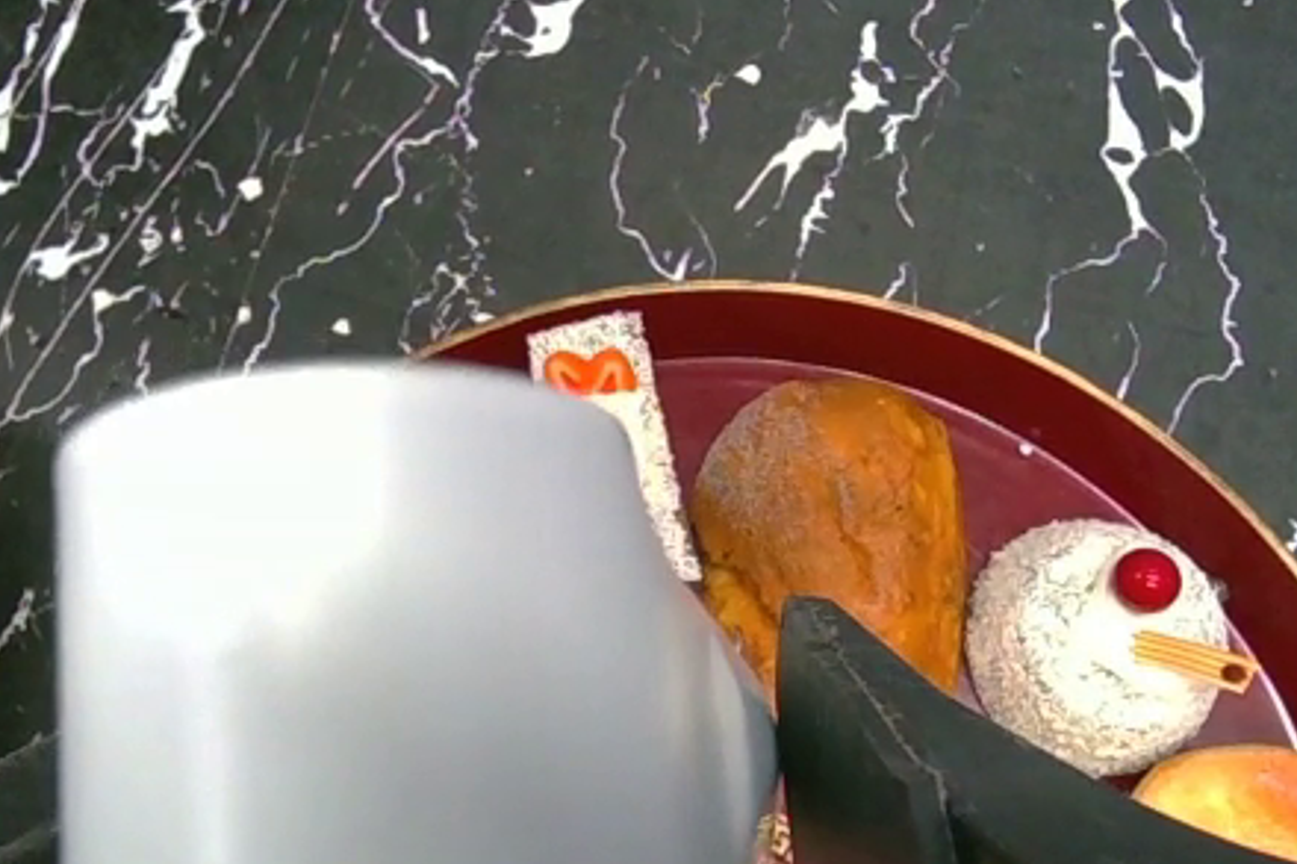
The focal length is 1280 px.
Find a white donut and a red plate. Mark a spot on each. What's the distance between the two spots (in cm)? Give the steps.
White donut: pixel (1080, 697), depth ~ 26.2 cm
Red plate: pixel (1062, 458), depth ~ 29.7 cm
Difference across the image ~ 5.0 cm
Depth difference = 29.7 - 26.2 = 3.5 cm
Total distance = sqrt(difference across the image**2 + depth difference**2) = sqrt(5.0**2 + 3.5**2) = 6.1 cm
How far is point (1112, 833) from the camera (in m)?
0.077
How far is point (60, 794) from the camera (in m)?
0.082
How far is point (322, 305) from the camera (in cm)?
33.3
